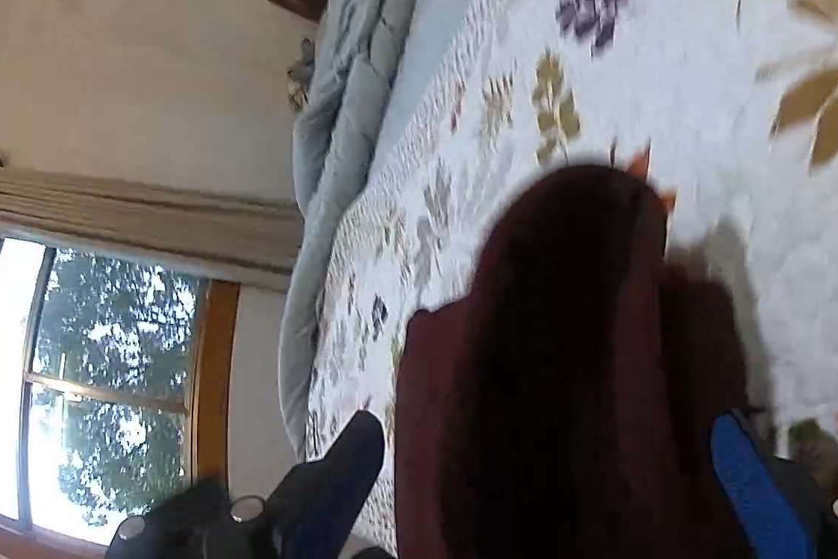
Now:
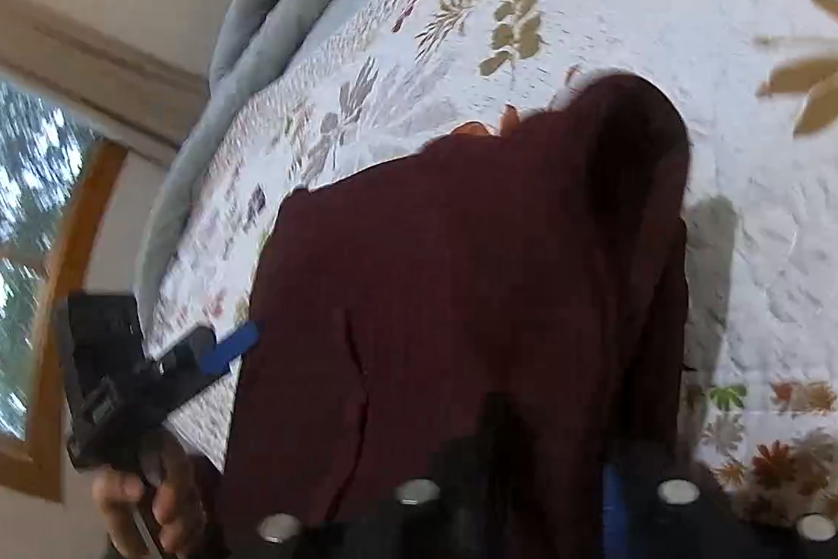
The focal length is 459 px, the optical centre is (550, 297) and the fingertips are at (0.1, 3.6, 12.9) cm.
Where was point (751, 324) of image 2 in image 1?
[809, 362]
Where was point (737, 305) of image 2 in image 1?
[794, 347]
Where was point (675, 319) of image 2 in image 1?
[737, 368]
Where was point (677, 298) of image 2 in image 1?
[734, 350]
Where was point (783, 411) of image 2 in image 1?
out of view
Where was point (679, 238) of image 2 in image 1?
[722, 298]
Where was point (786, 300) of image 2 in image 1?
[834, 334]
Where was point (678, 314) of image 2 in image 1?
[737, 363]
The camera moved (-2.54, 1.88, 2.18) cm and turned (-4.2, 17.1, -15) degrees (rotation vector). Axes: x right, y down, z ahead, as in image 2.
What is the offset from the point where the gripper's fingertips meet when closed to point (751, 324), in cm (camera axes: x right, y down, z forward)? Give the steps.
Same point in image 1: (809, 362)
Lens distortion: too large to triangulate
Estimated depth ≈ 12.8 cm
Right of the camera ≈ 6.0 cm
Down from the camera ≈ 0.8 cm
From the fingertips = (right, down, depth) − fingertips = (6.0, 0.8, 12.8) − (0.1, 3.6, 12.9) = (5.9, -2.8, -0.1) cm
Is that point where the fingertips would close? no
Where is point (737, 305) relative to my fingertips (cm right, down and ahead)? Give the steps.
Same point in image 1: (794, 347)
Lens distortion: too large to triangulate
Estimated depth ≈ 13.2 cm
Right of the camera ≈ 5.7 cm
Down from the camera ≈ 0.2 cm
From the fingertips = (right, down, depth) − fingertips = (5.7, 0.2, 13.2) − (0.1, 3.6, 12.9) = (5.6, -3.4, 0.3) cm
Is that point where the fingertips would close? no
